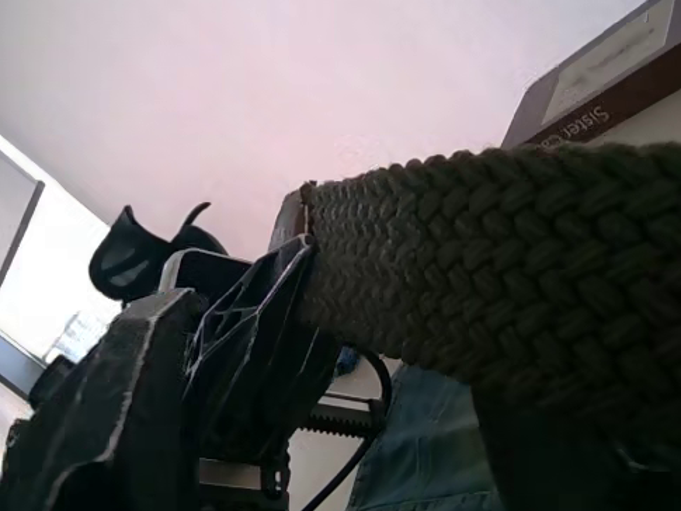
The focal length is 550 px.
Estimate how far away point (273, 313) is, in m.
0.100
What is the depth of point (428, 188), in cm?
7.0
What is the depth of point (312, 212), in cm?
10.0
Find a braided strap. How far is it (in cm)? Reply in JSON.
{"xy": [562, 278], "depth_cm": 6.0}
